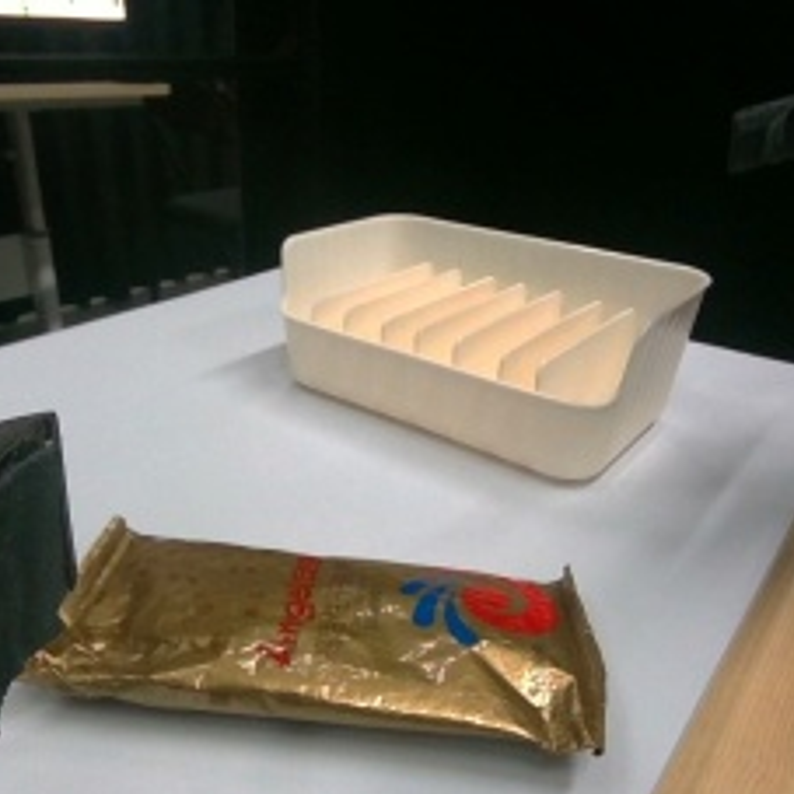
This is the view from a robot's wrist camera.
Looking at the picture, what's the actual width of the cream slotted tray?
approximately 238 mm

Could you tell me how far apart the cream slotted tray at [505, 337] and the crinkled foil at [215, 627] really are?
approximately 253 mm

